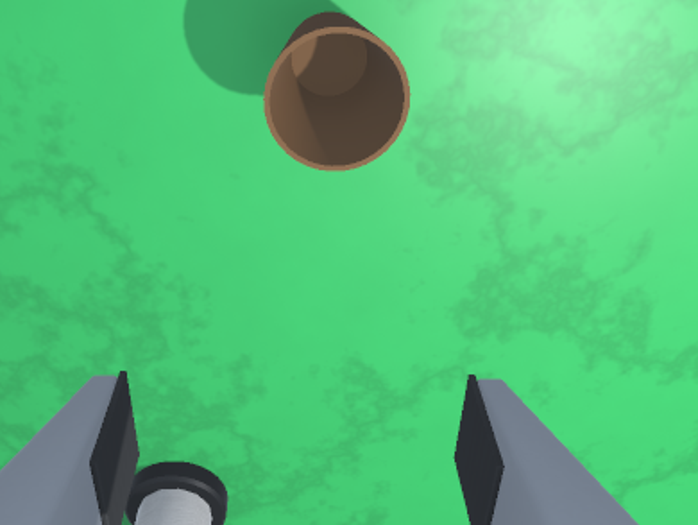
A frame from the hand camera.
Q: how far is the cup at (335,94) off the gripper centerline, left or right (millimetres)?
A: About 22 mm right, I think.
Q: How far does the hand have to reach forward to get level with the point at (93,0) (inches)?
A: Approximately 14.4 in.
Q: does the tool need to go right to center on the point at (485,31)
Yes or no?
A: yes
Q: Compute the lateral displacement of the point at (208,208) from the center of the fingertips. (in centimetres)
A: About 6.3 cm left, I think.
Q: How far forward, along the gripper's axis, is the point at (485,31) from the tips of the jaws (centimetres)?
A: 36.9 cm in the pointing direction.
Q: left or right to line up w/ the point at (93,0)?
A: Pretty sure it's left.
